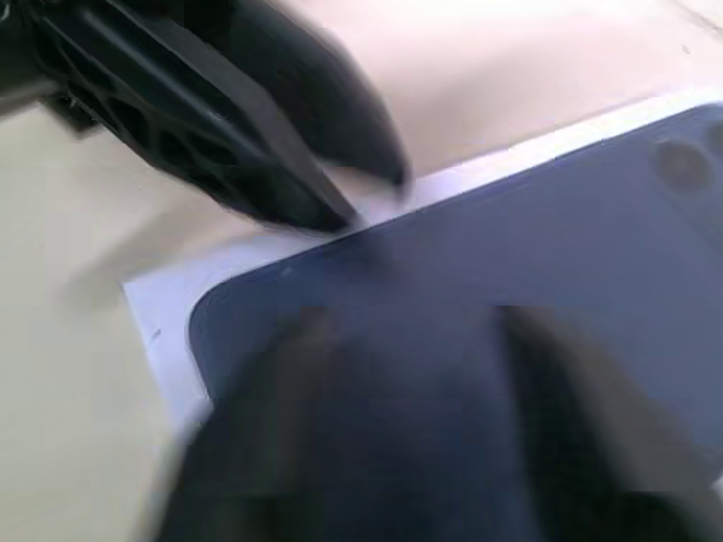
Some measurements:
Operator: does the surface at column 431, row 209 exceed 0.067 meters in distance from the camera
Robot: yep
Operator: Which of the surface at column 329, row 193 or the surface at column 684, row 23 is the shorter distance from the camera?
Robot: the surface at column 329, row 193
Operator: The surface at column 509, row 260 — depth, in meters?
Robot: about 0.125 meters
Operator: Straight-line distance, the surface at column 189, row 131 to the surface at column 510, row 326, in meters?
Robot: about 0.068 meters
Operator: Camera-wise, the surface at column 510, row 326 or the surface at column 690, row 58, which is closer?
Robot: the surface at column 510, row 326
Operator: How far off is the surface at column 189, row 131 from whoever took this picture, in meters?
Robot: about 0.107 meters
